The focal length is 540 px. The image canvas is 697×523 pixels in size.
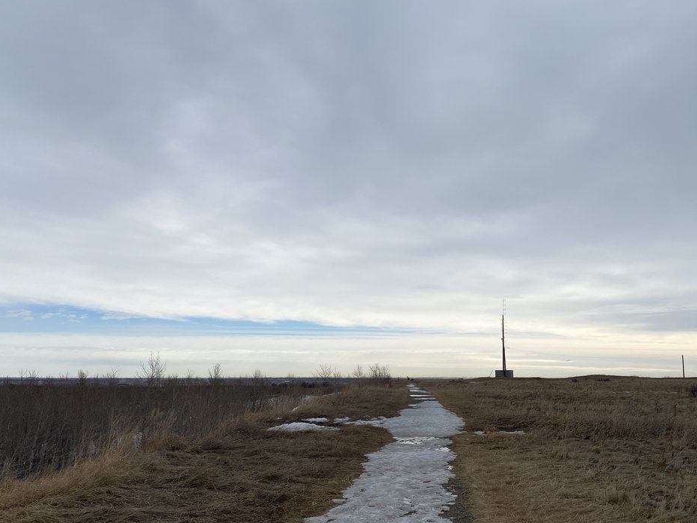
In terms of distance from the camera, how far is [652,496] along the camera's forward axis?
955 cm

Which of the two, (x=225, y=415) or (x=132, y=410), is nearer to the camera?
(x=225, y=415)

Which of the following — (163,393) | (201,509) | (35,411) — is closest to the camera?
(201,509)

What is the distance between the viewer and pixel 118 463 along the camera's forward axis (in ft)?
39.4

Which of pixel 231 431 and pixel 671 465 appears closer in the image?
pixel 671 465

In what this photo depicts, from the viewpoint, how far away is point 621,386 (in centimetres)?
5968

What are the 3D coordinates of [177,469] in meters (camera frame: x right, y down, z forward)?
(-3.82, 4.70, 12.35)

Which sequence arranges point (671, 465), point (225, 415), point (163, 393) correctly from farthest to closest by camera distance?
point (163, 393), point (225, 415), point (671, 465)

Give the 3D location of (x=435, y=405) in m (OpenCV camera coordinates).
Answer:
(6.18, 10.24, 37.95)

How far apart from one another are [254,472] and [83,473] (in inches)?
142

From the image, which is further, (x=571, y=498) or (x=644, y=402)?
(x=644, y=402)

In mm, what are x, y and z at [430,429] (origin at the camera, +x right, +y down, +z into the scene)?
(3469, 7102, 22460)

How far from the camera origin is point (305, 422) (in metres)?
23.2

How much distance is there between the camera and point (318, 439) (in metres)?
17.7

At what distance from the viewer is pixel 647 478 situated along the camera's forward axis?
11.1 metres

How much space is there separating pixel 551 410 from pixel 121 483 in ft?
73.1

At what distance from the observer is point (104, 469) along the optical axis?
36.4 ft

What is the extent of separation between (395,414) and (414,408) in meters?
4.99

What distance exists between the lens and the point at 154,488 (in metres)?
10.8

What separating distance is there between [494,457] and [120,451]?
9.86m

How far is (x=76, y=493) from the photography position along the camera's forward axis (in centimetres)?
961

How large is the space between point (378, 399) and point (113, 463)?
31.0 meters

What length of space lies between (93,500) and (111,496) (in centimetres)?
34
